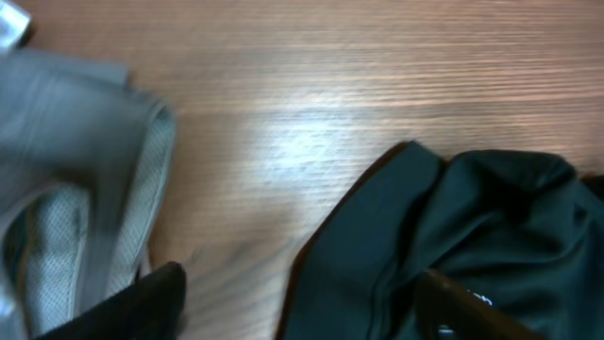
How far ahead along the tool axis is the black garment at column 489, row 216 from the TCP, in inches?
4.3
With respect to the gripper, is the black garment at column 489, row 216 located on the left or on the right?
right
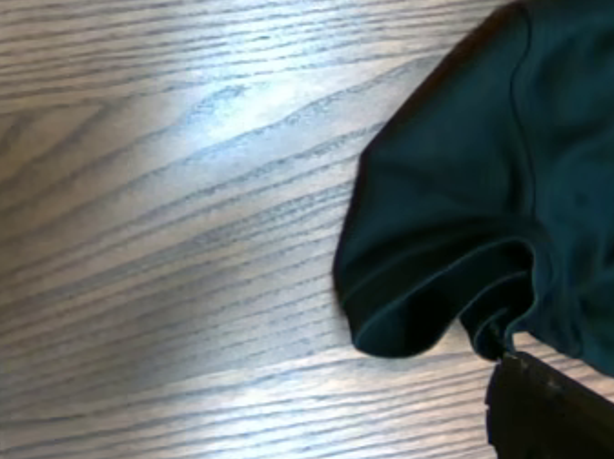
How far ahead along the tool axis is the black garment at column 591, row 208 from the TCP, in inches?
6.3
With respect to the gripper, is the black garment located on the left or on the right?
right
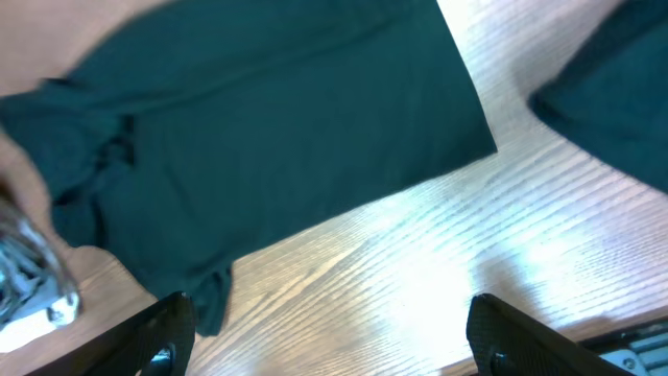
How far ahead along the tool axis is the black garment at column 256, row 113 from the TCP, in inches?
12.4
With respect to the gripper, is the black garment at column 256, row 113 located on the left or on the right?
left
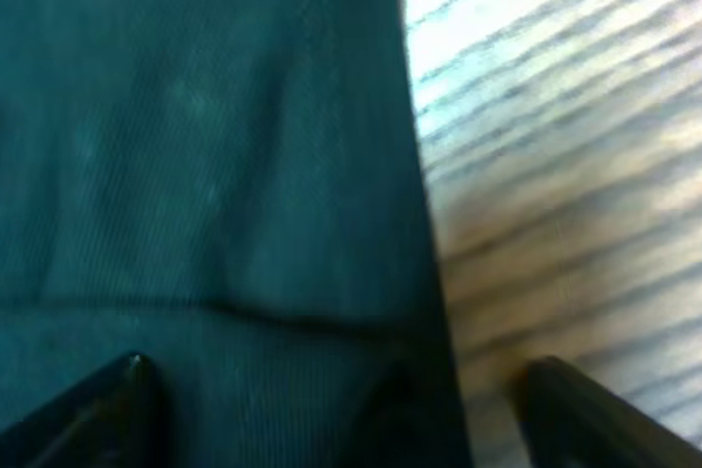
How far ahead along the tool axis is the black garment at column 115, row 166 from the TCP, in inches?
1.1
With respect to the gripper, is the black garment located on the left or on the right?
left
